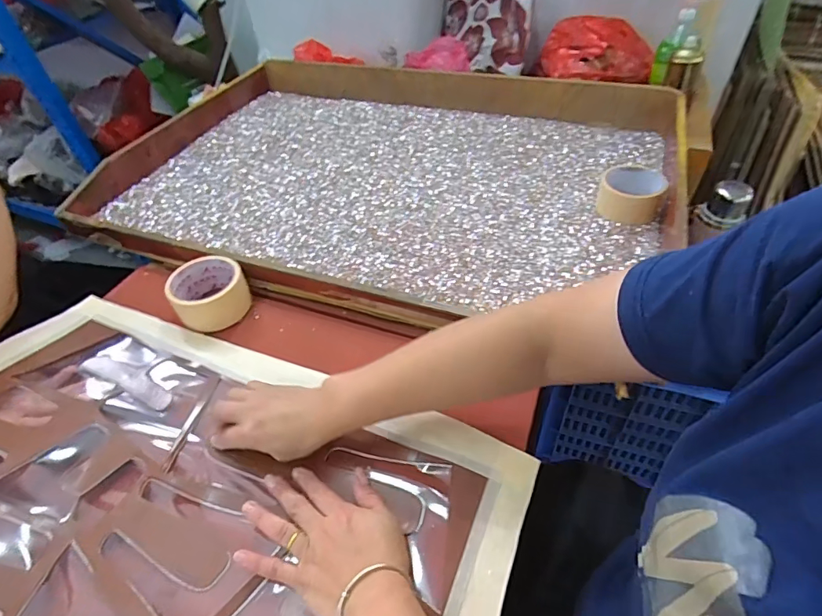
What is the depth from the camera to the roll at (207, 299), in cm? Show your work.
Edges: (164, 295), (251, 295)
Actual span across the line of sight ≈ 11.3 cm
Span in pixels = 251 − 164 = 87 px
Focal length ≈ 460 px
Distance from the camera = focal length × actual span / span in pixels = 460 × 11.3 / 87 = 59.7 cm
